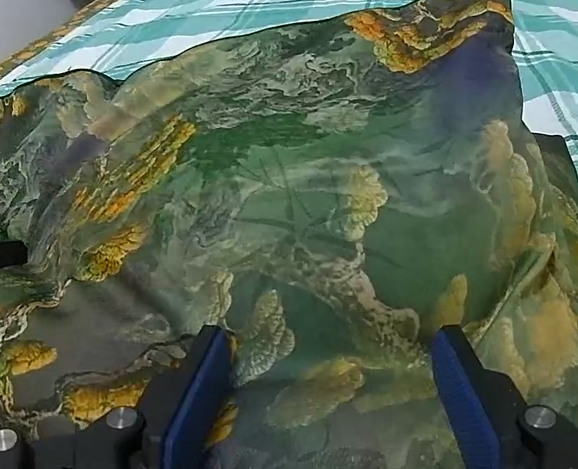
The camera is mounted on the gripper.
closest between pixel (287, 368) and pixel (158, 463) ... pixel (158, 463)
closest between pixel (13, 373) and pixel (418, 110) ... pixel (13, 373)
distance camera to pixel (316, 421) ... 9.6 centimetres
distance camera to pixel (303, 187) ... 14.6 centimetres
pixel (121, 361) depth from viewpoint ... 11.9 centimetres
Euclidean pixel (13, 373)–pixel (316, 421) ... 10.3 centimetres
